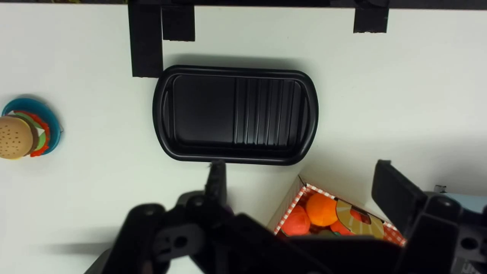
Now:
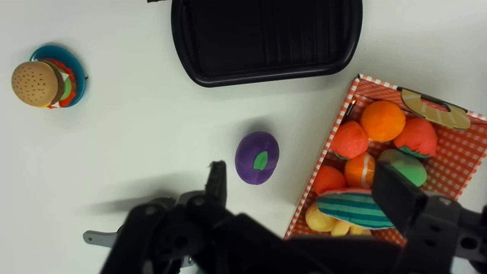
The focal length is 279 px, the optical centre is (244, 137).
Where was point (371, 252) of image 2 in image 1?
on the gripper
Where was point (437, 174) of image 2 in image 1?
hidden
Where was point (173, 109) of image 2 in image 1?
[143, 170]
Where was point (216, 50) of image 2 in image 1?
[190, 127]
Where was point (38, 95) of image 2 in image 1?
[12, 151]
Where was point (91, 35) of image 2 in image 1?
[72, 95]
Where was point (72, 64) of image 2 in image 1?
[48, 118]
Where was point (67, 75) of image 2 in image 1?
[42, 130]
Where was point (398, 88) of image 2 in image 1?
[335, 198]
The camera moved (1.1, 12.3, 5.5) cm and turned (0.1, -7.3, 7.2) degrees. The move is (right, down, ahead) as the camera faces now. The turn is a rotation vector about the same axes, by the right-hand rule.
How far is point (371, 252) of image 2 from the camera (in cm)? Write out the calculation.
In image 1: it moves with the camera, so can't triangulate
Depth ≈ 8.9 cm
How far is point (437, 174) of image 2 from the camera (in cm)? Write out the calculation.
In image 1: hidden, so can't triangulate
Depth ≈ 38.3 cm
